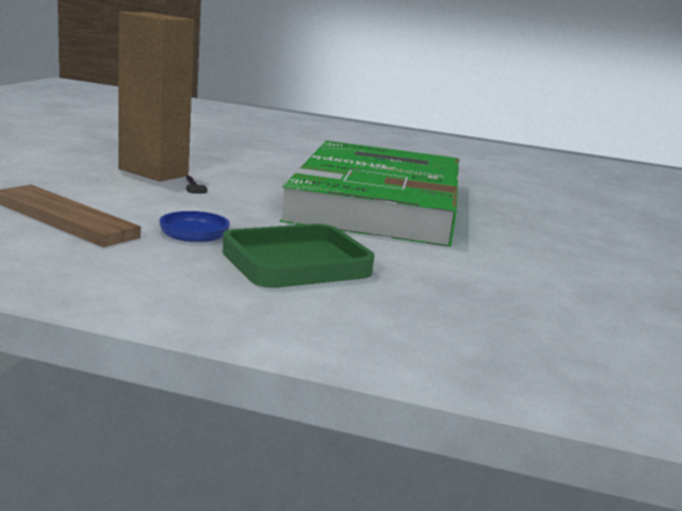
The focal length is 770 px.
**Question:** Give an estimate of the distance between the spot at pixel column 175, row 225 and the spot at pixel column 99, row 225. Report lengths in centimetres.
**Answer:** 6.3

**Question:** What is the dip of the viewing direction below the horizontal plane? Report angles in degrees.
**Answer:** 20

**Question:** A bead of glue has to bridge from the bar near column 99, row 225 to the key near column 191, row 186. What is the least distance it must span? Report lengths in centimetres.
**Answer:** 11.7

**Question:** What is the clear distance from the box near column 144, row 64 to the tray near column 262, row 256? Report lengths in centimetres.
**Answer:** 18.6

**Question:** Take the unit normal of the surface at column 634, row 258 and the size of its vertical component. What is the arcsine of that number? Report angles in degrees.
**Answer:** 90

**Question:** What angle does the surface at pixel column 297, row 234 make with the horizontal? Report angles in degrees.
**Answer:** 89

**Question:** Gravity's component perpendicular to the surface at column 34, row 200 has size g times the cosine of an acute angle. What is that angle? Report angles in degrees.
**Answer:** 1

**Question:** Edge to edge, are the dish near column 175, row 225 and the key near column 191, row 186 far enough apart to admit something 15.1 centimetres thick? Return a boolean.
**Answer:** False

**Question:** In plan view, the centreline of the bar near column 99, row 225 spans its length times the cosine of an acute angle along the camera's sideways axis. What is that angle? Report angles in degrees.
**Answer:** 36

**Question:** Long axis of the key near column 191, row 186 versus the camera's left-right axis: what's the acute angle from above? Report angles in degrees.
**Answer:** 69

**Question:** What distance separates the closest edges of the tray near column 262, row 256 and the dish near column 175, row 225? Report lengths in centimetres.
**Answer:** 1.4

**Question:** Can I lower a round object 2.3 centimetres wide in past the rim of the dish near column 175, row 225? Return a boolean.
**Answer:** True

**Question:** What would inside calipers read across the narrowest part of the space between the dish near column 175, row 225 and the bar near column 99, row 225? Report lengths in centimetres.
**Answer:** 1.7

